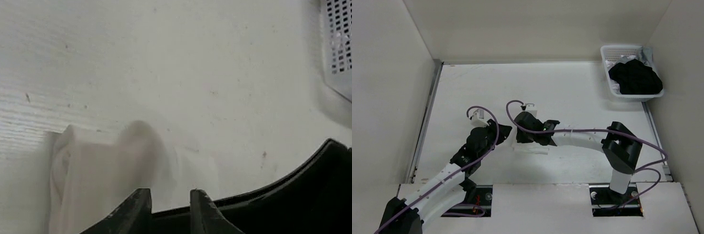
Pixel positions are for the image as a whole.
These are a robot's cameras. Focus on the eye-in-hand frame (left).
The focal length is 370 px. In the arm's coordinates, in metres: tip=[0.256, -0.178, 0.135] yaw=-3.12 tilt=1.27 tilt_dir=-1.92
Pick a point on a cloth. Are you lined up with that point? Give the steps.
Cloth: pixel (97, 174)
Spot straight below the gripper: (22, 212)
Offset right in the picture: about 0.050 m
Offset up in the picture: about 0.029 m
Picture right, in the arm's axes = (cos(yaw), sin(yaw)) = (cos(-3.12), sin(-3.12)) = (-1.000, -0.022)
Picture up, in the arm's axes = (-sin(yaw), cos(yaw)) = (0.022, -1.000)
Move = offset right * picture right + offset up * picture up = 0.050 * (-1.000, -0.022) + 0.029 * (0.022, -1.000) = (-0.049, -0.030) m
Target = tip + move = (0.256, -0.178) + (-0.049, -0.030) = (0.207, -0.208) m
Length of the move = sqrt((-0.049)^2 + (-0.030)^2) = 0.057 m
Lined up (within 0.02 m)? 0.057 >= 0.02, so no
